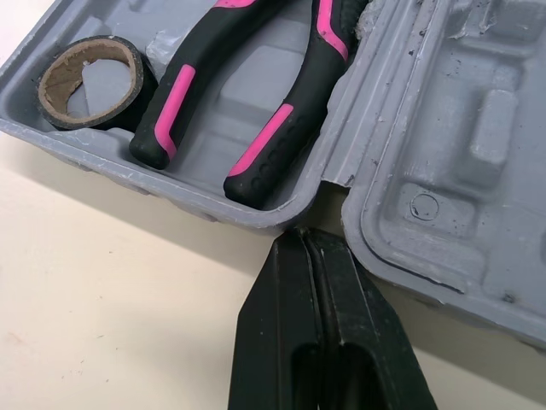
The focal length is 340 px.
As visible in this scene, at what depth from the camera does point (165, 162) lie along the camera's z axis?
102mm

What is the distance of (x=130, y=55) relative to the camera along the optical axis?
0.114 m

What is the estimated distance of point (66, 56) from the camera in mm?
115

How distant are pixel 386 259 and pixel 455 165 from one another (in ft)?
0.125

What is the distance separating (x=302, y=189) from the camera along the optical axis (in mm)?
82

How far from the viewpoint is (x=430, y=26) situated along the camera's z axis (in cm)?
9.4

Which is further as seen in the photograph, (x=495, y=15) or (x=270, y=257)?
(x=495, y=15)

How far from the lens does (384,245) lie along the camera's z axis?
0.075 meters

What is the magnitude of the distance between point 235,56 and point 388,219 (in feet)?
0.255

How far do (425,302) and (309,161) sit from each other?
4.6 cm

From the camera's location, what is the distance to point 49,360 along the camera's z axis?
10.3 centimetres

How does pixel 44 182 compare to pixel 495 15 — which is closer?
pixel 495 15

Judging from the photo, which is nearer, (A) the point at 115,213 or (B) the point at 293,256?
(B) the point at 293,256

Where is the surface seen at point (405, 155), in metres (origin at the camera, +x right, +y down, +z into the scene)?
(0.036, -0.015, 0.093)

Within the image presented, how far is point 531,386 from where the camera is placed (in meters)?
0.080

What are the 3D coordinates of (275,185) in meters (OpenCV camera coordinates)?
(0.000, -0.006, 0.097)

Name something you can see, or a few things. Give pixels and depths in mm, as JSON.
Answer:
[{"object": "hinge", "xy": [345, 154], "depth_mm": 83}]

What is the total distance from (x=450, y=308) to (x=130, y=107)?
0.107 m
